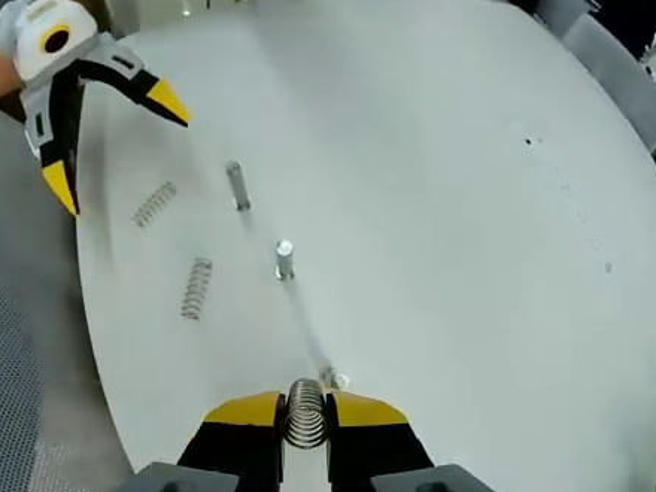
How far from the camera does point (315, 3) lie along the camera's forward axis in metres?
0.48

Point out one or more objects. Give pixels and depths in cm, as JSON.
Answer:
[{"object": "held spring", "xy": [306, 415], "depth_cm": 10.4}]

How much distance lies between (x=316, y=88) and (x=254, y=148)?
12.5 centimetres

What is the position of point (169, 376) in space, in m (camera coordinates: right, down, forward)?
(-0.129, 0.108, 0.221)

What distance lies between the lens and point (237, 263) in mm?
267

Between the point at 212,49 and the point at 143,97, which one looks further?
the point at 212,49

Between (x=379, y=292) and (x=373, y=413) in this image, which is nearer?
(x=373, y=413)

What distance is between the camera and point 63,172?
177 mm

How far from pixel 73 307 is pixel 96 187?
13.9cm

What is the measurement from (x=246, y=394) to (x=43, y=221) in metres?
0.29

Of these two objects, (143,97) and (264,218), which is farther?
(264,218)

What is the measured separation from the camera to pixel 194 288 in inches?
9.99

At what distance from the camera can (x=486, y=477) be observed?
0.687ft

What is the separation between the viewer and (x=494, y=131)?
1.234 ft

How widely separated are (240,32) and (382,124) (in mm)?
294

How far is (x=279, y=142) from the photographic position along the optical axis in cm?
32.3

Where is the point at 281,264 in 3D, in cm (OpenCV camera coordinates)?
(-3.5, 1.4, 23.5)

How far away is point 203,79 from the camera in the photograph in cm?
35.9
